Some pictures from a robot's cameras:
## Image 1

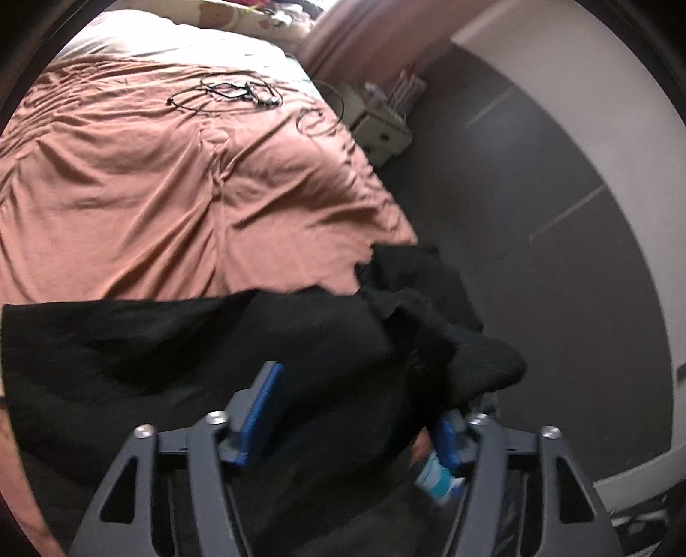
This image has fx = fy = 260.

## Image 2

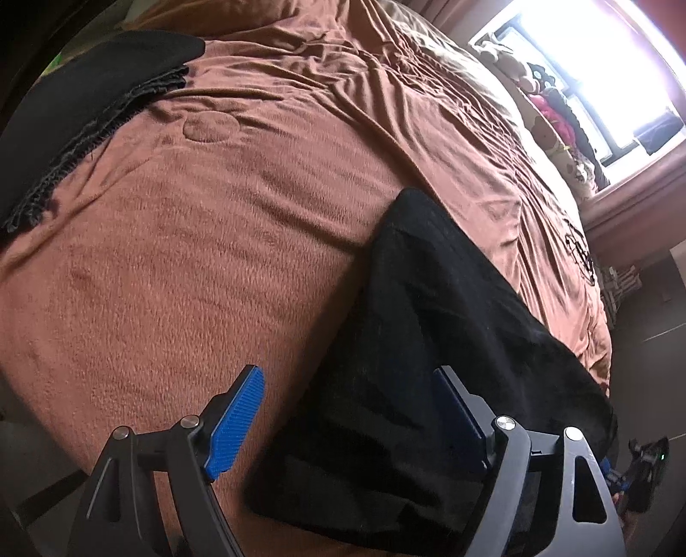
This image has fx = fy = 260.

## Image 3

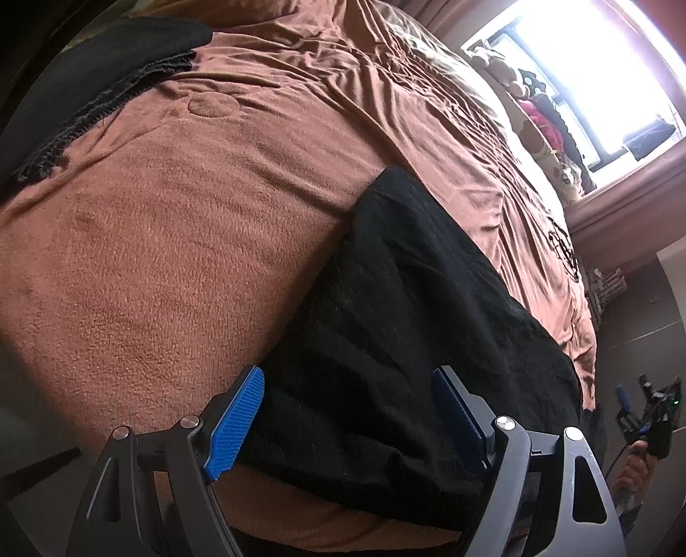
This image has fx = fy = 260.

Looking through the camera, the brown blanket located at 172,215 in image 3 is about 15.1 centimeters away.
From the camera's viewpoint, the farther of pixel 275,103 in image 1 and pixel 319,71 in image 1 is pixel 319,71 in image 1.
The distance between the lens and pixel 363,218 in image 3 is 19.5 centimeters.
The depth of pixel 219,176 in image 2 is 17.9 centimeters.
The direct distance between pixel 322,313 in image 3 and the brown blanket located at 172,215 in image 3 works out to 12.9 centimeters.
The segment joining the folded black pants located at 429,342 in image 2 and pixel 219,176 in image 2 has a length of 20.5 centimeters.
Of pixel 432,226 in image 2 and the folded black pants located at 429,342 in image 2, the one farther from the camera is pixel 432,226 in image 2.
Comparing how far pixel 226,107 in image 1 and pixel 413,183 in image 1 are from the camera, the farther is pixel 413,183 in image 1.
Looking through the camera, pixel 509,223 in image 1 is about 92.6 centimeters away.
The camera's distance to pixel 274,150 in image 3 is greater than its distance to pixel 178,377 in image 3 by 8.8 centimeters.
